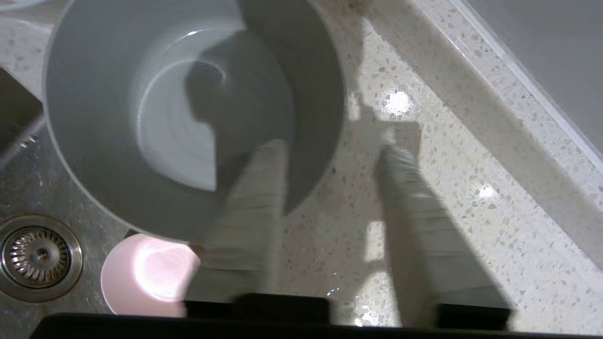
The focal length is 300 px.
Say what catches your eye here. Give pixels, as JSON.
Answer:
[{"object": "pale bowl", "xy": [141, 93]}, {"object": "speckled counter", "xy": [424, 156]}]

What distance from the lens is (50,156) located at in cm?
38.2
